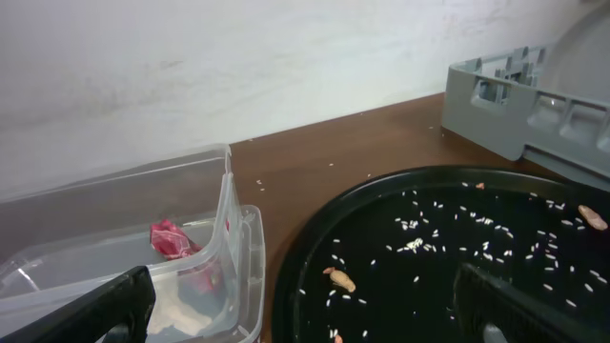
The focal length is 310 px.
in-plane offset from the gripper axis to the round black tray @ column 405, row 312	Right 82 millimeters and down 143 millimeters.
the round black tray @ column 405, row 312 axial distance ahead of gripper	105 millimeters.
